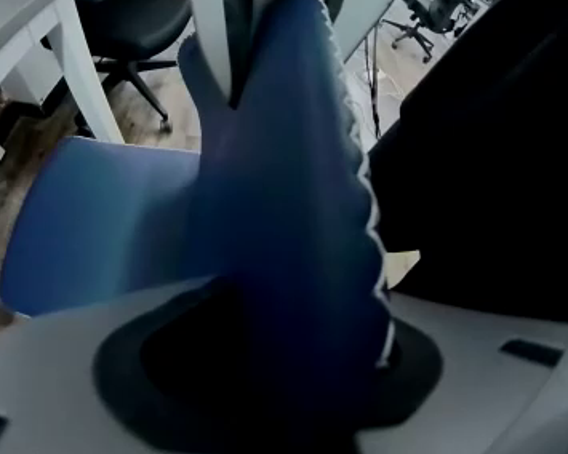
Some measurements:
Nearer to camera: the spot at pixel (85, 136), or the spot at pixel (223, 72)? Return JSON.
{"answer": "spot at pixel (223, 72)"}

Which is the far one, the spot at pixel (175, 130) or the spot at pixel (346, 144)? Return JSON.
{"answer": "spot at pixel (175, 130)"}

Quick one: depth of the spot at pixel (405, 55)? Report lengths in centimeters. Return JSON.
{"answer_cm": 161.9}

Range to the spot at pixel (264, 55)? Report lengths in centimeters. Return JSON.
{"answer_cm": 9.7}

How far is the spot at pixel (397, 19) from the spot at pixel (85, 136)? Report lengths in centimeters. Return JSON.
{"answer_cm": 286.1}

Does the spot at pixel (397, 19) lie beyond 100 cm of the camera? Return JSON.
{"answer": true}

